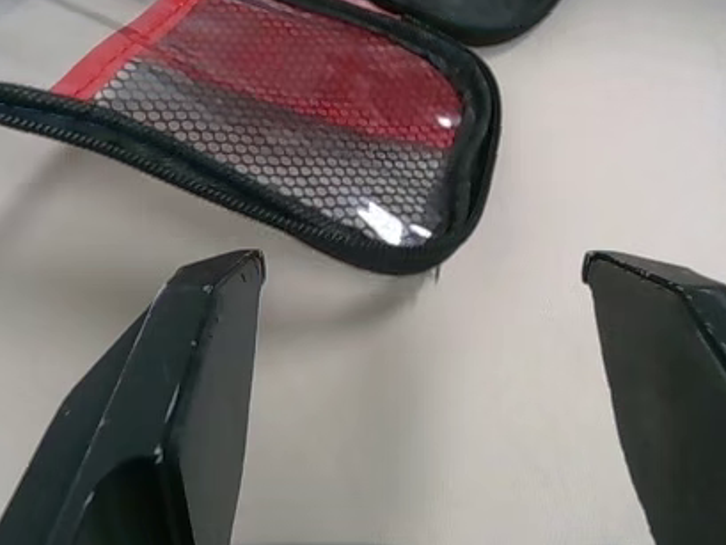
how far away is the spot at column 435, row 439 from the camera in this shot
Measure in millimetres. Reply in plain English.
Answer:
Its depth is about 170 millimetres.
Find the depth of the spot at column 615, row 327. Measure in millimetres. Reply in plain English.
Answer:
98 millimetres or so.
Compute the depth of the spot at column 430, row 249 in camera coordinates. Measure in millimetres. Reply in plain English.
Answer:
Depth: 180 millimetres.
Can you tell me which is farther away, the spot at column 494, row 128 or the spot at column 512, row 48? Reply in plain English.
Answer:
The spot at column 512, row 48 is further.
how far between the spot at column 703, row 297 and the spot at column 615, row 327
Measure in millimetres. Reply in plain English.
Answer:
Straight line: 21 millimetres.
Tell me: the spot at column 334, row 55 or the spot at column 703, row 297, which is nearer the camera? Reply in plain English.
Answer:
The spot at column 703, row 297, by the look of it.
